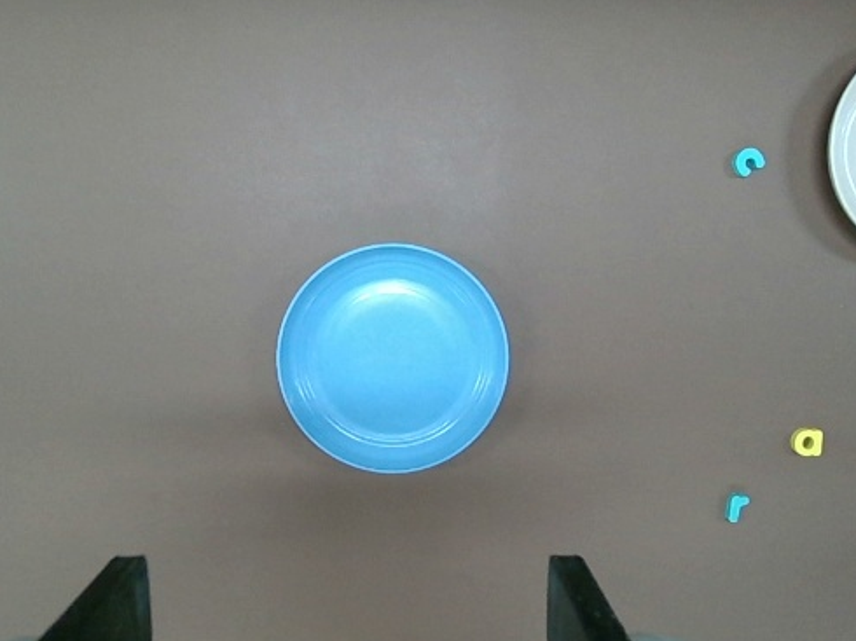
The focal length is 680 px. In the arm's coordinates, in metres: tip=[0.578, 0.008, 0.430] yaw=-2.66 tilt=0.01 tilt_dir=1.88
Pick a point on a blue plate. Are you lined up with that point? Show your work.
Blue plate: pixel (393, 341)
Going straight down, the gripper lands at: (383, 335)
Offset right in the picture ≈ 0.009 m
Offset up in the picture ≈ -0.005 m
Picture right, in the arm's axes = (cos(yaw), sin(yaw)) = (cos(-2.66), sin(-2.66)) = (-0.886, -0.463)
Picture up, in the arm's axes = (-sin(yaw), cos(yaw)) = (0.463, -0.886)
Move = offset right × picture right + offset up × picture up = 0.009 × (-0.886, -0.463) + (-0.005) × (0.463, -0.886) = (-0.010, 0.000) m
Goal = tip + move = (0.578, 0.008) + (-0.010, 0.000) = (0.568, 0.008) m
Length of the move = √((-0.010)² + 0.000²) = 0.010 m
Lined up (within 0.02 m)? 0.010 < 0.02, so yes
